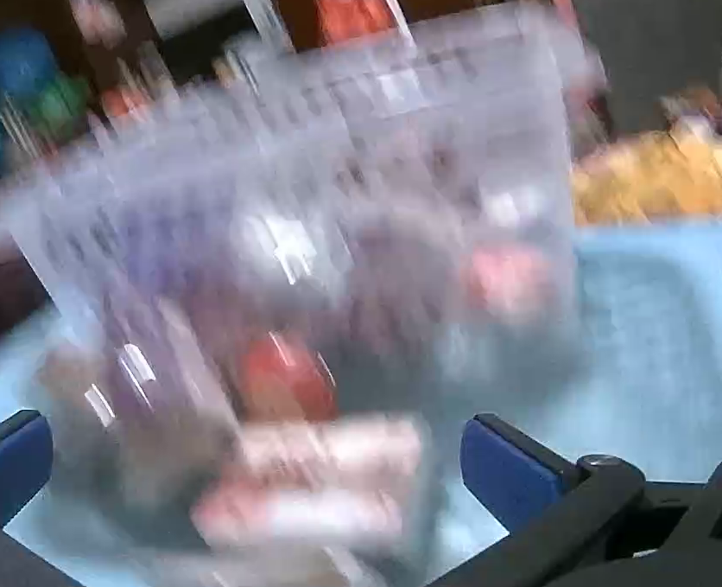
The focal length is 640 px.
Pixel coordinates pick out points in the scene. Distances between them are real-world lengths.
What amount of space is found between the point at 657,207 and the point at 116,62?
115.14 inches

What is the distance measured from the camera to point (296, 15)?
2442mm

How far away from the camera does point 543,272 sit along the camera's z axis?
23.3 cm

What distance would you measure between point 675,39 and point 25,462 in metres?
2.664

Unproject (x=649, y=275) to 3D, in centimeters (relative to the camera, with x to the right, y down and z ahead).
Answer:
(15.5, -0.8, 31.9)

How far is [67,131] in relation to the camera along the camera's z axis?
2.944 meters

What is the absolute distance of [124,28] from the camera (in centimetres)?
308.2

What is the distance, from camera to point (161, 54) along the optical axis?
307.8 centimetres

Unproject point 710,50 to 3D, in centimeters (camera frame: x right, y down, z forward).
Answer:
(141.4, -91.3, 214.2)

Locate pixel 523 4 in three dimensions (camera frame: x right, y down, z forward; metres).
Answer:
(0.685, -1.132, 2.345)

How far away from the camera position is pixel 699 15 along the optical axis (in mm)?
2103

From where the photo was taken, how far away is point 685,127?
53.40 inches

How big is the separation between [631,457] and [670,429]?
21mm

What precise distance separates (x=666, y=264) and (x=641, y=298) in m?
0.036

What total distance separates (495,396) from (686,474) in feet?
0.298

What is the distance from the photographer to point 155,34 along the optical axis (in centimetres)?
322.0

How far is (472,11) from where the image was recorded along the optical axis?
7.109 feet
